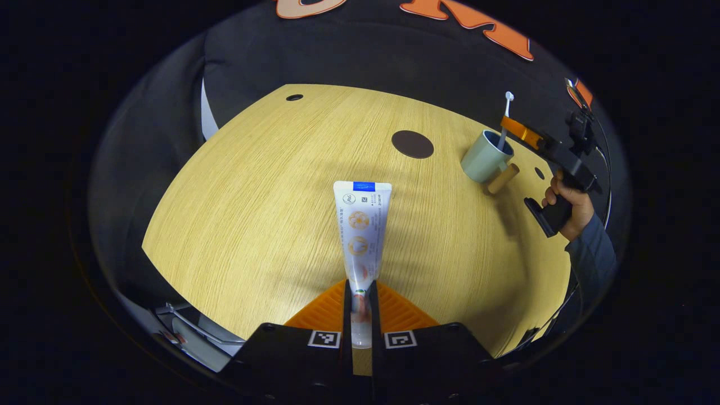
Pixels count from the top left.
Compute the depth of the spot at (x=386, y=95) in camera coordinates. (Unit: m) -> The spot at (x=386, y=95) sits about 0.466 metres away.
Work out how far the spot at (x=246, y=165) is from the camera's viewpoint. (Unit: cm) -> Roughly 29.0 centimetres from the viewpoint.
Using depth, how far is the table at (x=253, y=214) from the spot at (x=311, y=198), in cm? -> approx 9.8 centimetres
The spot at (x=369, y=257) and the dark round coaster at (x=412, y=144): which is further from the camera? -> It would be the dark round coaster at (x=412, y=144).
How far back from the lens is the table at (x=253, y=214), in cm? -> I'd say 24.4 centimetres.
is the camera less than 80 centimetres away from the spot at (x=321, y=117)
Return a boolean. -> True
